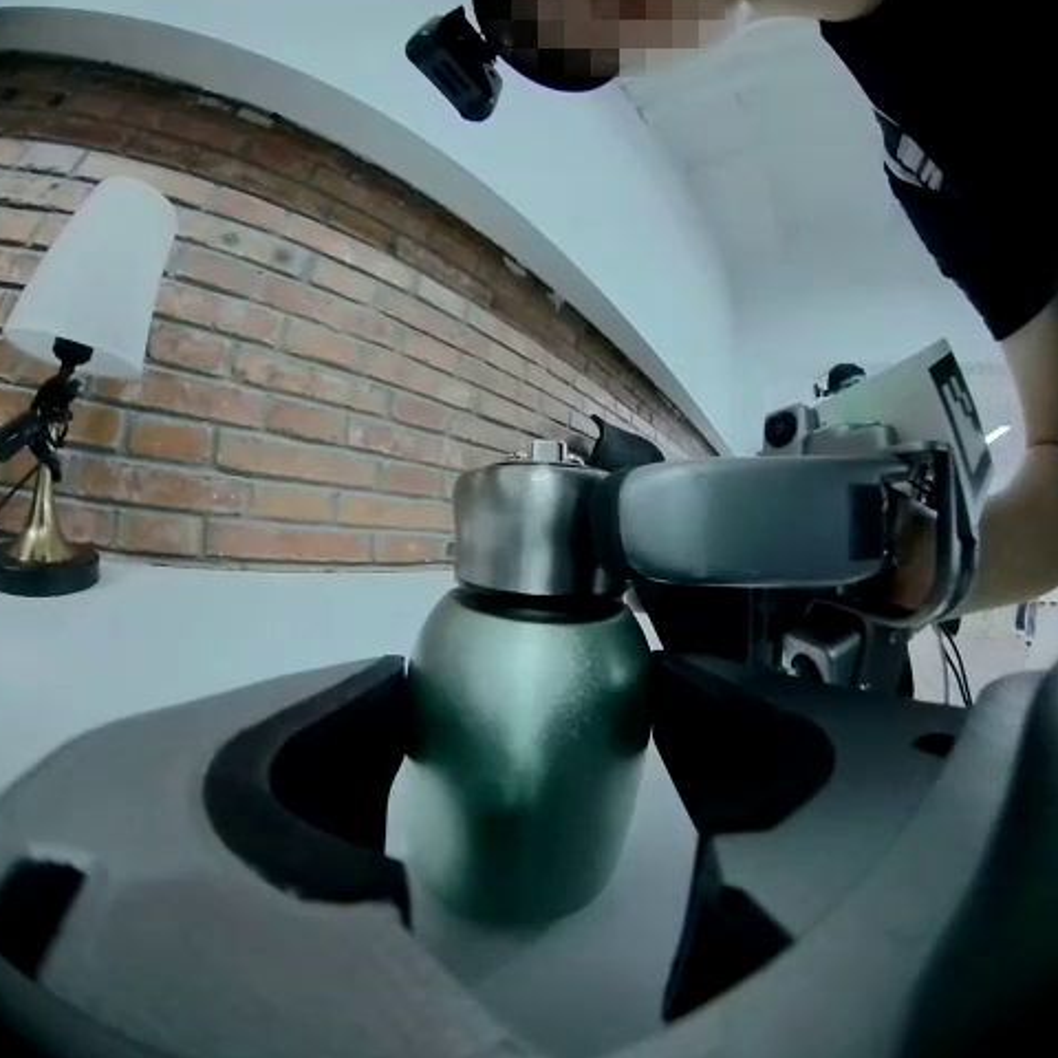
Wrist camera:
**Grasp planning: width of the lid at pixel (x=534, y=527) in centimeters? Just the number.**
3.6

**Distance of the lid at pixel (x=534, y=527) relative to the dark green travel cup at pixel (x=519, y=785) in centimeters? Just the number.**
6.7

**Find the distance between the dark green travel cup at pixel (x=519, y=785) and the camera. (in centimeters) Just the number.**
6.9

